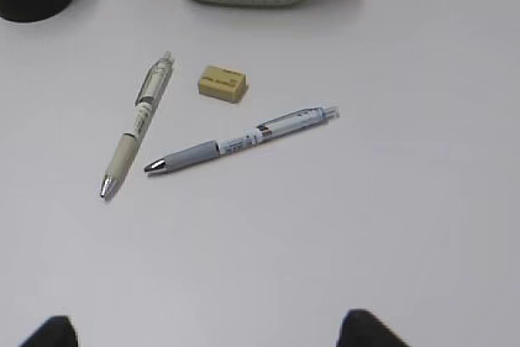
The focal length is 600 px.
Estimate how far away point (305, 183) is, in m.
0.41
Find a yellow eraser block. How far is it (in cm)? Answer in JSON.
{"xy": [219, 83], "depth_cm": 44.9}
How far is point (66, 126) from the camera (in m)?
0.45
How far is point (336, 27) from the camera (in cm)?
48.7
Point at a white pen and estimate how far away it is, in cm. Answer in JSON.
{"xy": [158, 74], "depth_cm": 46.5}
